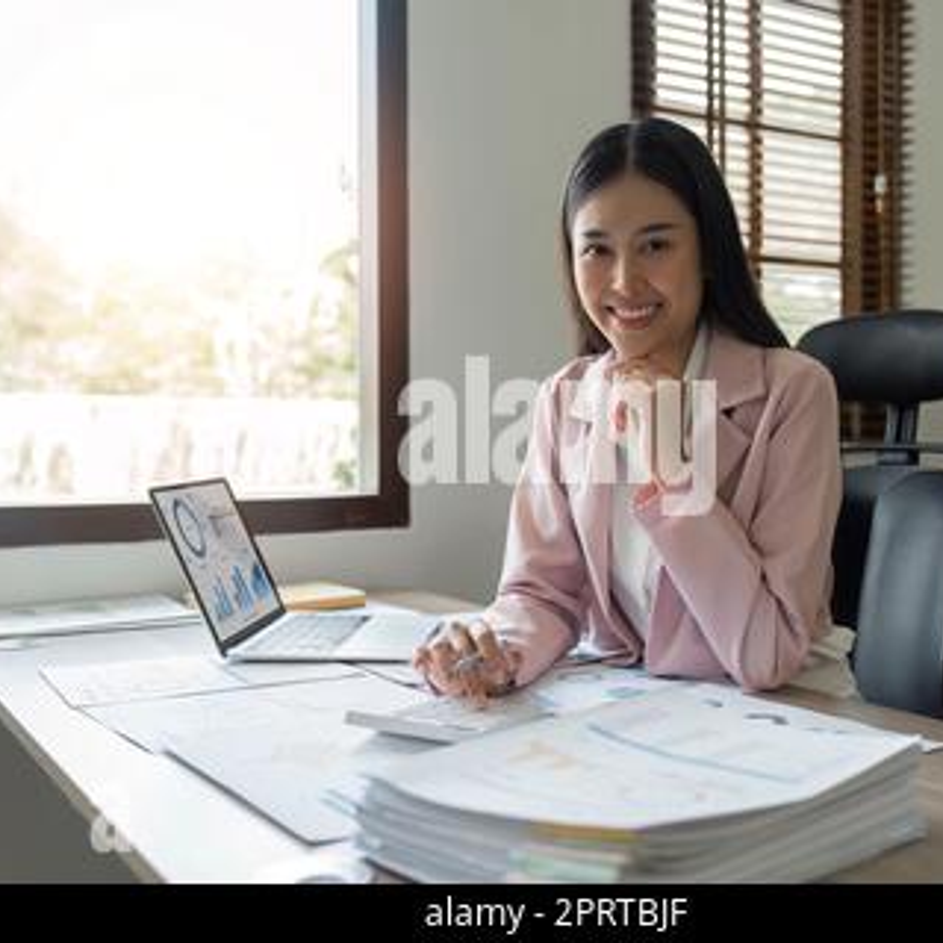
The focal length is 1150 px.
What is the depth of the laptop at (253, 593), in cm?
155.7
